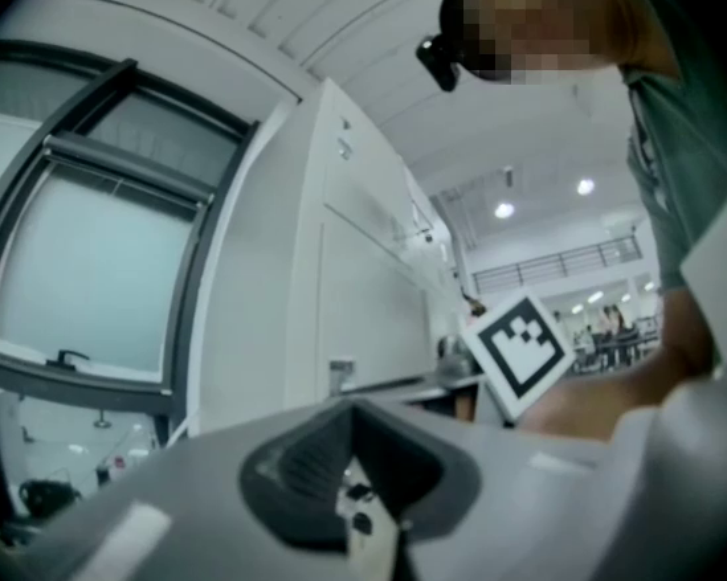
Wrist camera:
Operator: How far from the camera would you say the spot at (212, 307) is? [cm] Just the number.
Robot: 35.3
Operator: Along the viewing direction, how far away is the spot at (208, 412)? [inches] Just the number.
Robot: 10.5
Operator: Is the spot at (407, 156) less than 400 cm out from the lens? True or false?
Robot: true
